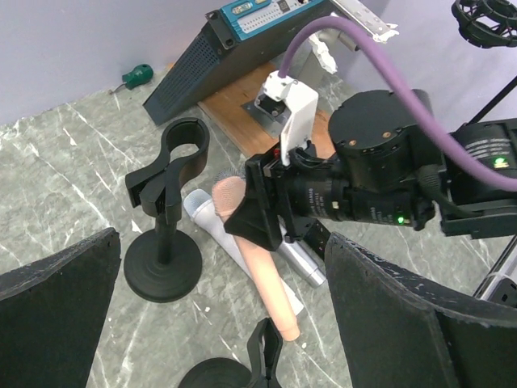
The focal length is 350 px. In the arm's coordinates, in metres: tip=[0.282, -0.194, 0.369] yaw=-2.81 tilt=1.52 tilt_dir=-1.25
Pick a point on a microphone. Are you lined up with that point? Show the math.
Microphone: at (198, 204)
Where the gripper would land if lowered vertically: (177, 375)
Gap right in the image ≈ 0.003 m
Gap up in the image ≈ 0.224 m
Image right, in the arm's axes = (cos(yaw), sin(yaw)) = (cos(-2.81), sin(-2.81)) = (-0.946, -0.326)
Image up, in the arm's axes = (-sin(yaw), cos(yaw)) = (0.326, -0.946)
Move = gap right × image right + gap up × image up = 0.003 × (-0.946, -0.326) + 0.224 × (0.326, -0.946) = (0.070, -0.213) m
Target = tip + move = (0.282, -0.194) + (0.070, -0.213) = (0.352, -0.407) m
Length of the move = √(0.070² + (-0.213)²) = 0.224 m
Lined up (within 0.02 m)? 0.224 ≥ 0.02, so no
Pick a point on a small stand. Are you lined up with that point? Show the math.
Small stand: at (162, 262)
Where the gripper would land if lowered vertically: (177, 375)
Gap right in the image ≈ -0.036 m
Gap up in the image ≈ 0.135 m
Image right, in the arm's axes = (cos(yaw), sin(yaw)) = (cos(-2.81), sin(-2.81)) = (-0.946, -0.326)
Image up, in the arm's axes = (-sin(yaw), cos(yaw)) = (0.326, -0.946)
Move = gap right × image right + gap up × image up = -0.036 × (-0.946, -0.326) + 0.135 × (0.326, -0.946) = (0.078, -0.116) m
Target = tip + move = (0.282, -0.194) + (0.078, -0.116) = (0.360, -0.310) m
Length of the move = √(0.078² + (-0.116)²) = 0.140 m
Lined up (within 0.02 m)? 0.140 ≥ 0.02, so no
